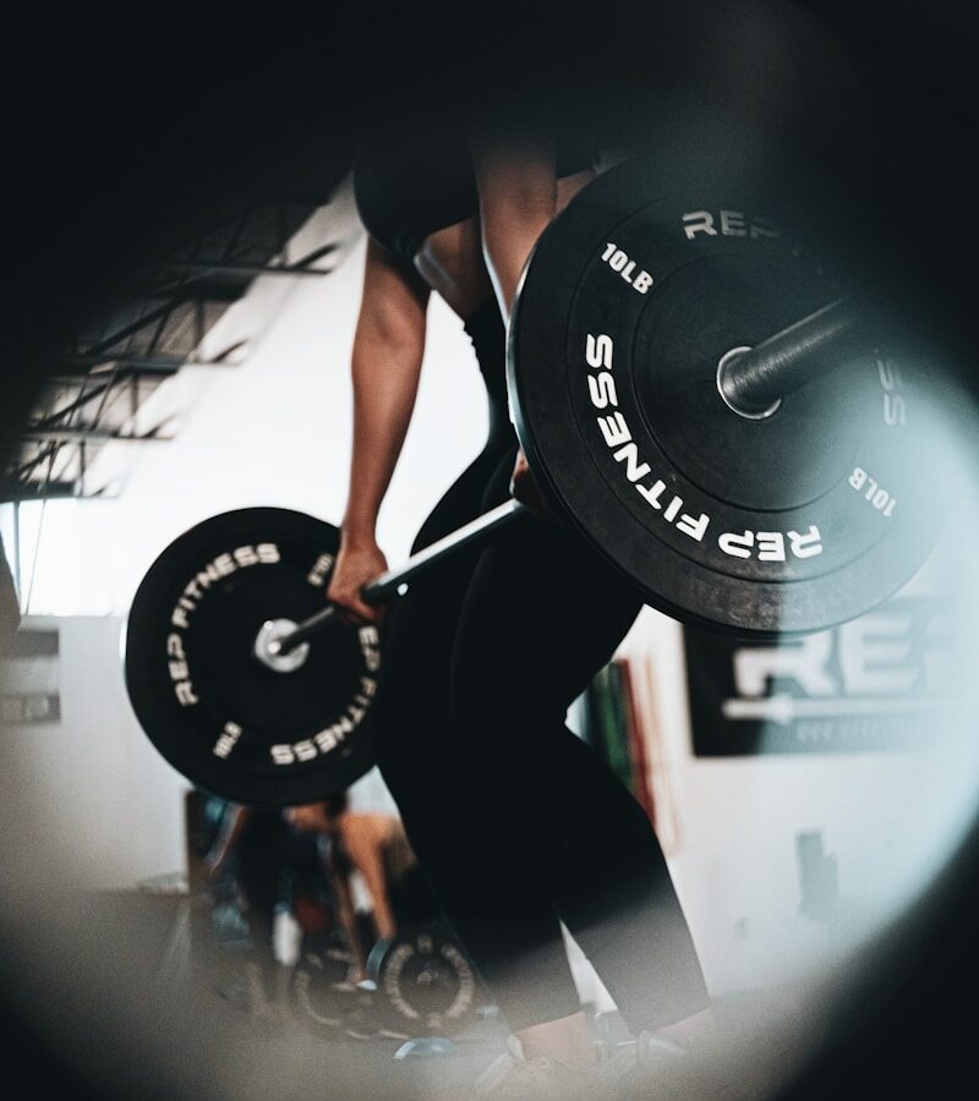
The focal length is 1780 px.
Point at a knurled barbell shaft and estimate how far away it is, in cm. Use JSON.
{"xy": [738, 392], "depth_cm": 187.4}
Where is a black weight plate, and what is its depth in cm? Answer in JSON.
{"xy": [677, 430], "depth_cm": 183.8}
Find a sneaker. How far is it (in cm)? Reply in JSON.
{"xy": [640, 1061], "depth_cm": 201.7}
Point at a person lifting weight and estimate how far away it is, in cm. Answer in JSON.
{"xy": [497, 622], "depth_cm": 204.7}
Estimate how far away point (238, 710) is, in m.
2.654
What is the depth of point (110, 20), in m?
2.108
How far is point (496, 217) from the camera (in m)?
2.042
